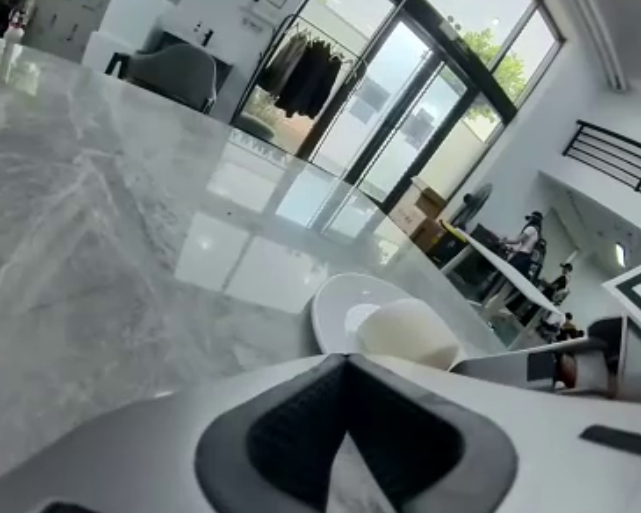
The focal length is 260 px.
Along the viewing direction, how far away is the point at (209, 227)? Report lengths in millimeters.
It's roughly 215 mm from the lens.
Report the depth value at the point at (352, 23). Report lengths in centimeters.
About 238.7 cm.
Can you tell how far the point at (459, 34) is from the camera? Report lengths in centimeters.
Depth: 250.4 cm.
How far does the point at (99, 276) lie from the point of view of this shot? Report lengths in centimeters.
It's about 12.5 cm away.
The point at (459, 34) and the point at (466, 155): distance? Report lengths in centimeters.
Best guess: 181.7 cm.
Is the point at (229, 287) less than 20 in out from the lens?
yes
